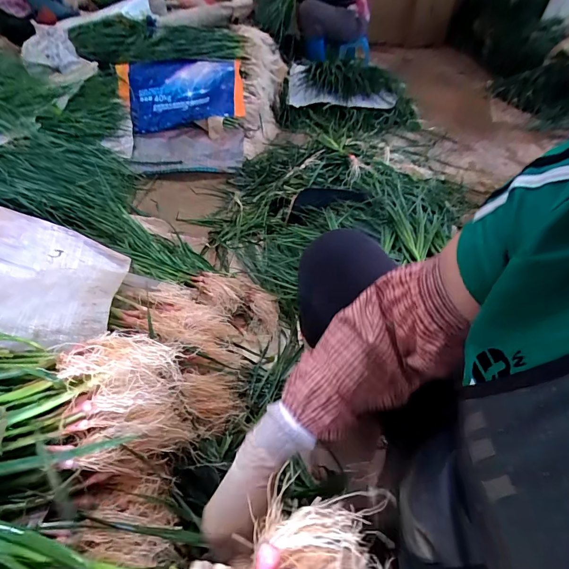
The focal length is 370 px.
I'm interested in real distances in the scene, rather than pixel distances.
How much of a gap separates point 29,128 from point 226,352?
110.1 centimetres

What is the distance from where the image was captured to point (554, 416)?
0.680ft

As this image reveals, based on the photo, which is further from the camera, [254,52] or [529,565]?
[254,52]

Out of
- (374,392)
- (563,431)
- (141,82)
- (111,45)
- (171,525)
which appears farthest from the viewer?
(111,45)

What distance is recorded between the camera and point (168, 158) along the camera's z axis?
151.0cm

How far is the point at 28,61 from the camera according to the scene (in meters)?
1.823

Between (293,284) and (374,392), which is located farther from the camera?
(293,284)

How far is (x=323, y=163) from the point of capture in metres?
1.367

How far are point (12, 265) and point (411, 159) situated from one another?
141.8 cm

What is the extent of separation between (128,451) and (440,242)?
0.808m

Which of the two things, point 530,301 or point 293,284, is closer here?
point 530,301

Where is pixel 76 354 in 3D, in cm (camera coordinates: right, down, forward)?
(-23.1, 7.8, 41.3)

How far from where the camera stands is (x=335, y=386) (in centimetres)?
38.0

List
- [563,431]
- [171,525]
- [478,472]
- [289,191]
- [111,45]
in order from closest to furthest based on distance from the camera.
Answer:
[563,431] → [478,472] → [171,525] → [289,191] → [111,45]

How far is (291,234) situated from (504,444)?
0.834 m

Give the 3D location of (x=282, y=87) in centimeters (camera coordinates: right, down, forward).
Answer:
(-0.9, -106.7, 201.0)

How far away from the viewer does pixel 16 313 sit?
22.02 inches

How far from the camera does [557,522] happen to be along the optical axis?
19.9cm

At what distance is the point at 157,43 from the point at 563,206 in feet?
5.790

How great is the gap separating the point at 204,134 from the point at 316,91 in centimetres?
117.4

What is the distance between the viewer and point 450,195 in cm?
158.7

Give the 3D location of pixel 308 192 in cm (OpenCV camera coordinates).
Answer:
(7.4, -28.5, 114.5)

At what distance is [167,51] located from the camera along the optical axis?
5.040ft
